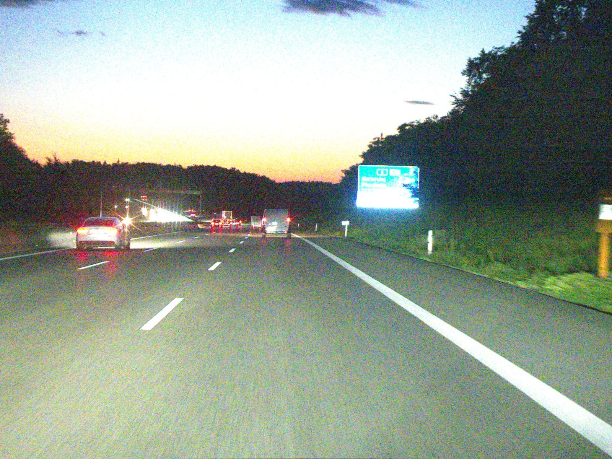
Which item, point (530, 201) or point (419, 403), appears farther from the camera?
point (530, 201)

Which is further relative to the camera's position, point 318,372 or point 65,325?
point 65,325

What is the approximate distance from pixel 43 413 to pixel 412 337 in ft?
23.8

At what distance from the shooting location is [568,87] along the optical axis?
48620 mm

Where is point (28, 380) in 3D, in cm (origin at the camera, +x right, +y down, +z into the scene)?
(-247, 133, 1162)

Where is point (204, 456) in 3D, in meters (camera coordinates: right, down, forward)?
(-0.63, 1.39, 8.12)

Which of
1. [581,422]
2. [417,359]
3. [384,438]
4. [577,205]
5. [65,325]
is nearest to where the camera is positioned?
[384,438]

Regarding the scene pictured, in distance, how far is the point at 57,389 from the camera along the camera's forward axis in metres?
11.1

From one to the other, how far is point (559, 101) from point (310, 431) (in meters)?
42.4

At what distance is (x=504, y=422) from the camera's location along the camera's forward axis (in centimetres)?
963

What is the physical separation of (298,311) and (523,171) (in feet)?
126

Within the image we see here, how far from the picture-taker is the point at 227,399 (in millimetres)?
10620

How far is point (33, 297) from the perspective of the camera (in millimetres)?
22509

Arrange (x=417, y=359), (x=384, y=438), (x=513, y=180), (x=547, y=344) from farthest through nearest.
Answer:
(x=513, y=180)
(x=547, y=344)
(x=417, y=359)
(x=384, y=438)

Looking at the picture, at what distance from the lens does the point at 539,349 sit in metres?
14.7

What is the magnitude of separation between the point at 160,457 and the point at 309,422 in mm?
1599

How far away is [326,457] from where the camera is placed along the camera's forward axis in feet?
26.7

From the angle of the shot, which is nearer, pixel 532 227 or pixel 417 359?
pixel 417 359

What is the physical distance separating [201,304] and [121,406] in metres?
11.0

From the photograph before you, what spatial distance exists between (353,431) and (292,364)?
3.94 meters

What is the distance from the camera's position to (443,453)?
834cm

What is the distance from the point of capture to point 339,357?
13.7 m

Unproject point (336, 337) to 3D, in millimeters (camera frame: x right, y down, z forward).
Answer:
(359, 1286, 15653)
